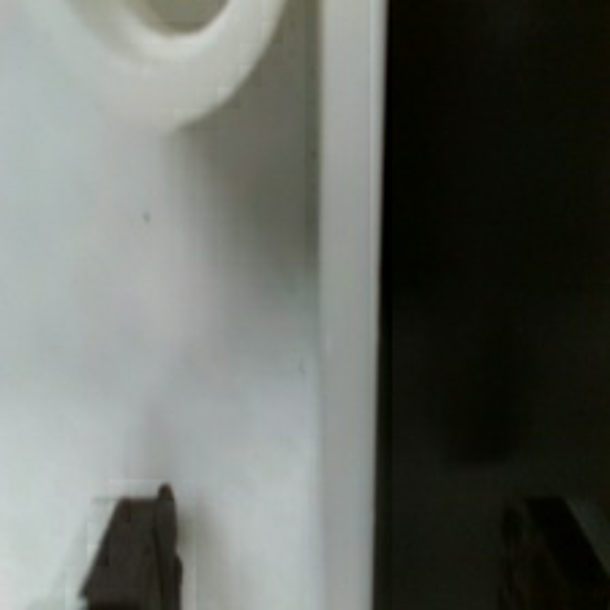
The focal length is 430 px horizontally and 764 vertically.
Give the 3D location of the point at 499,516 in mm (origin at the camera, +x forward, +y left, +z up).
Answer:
(98, -43, -27)

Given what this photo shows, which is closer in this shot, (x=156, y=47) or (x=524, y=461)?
(x=156, y=47)

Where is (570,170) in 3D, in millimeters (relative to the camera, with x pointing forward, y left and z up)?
(84, -51, 14)

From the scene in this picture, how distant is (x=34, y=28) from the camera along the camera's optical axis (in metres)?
0.074

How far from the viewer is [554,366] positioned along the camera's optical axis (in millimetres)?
91

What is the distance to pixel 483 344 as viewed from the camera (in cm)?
9.0

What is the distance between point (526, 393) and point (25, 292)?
0.102 meters

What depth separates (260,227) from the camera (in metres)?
0.082

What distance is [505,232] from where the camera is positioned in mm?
85

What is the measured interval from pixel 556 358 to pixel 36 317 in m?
0.105

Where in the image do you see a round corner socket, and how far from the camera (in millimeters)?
(178, 34), 76 millimeters

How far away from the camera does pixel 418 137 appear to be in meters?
0.081

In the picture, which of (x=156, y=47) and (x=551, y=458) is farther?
(x=551, y=458)

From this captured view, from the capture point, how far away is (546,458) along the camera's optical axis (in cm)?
9.5

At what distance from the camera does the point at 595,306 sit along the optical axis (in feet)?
0.292

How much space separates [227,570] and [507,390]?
0.065m
